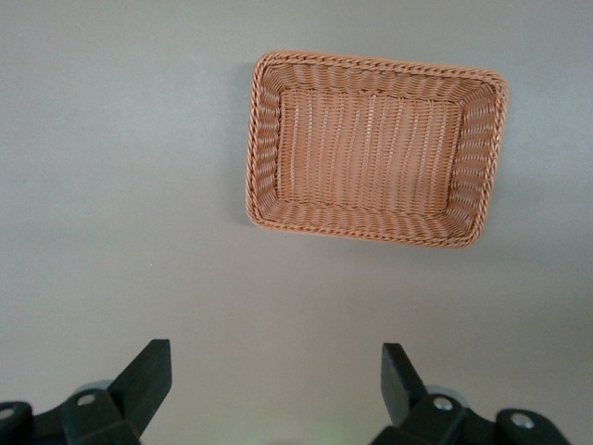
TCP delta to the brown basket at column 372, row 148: right: 0.12 m; up: 0.15 m; forward: 0.41 m
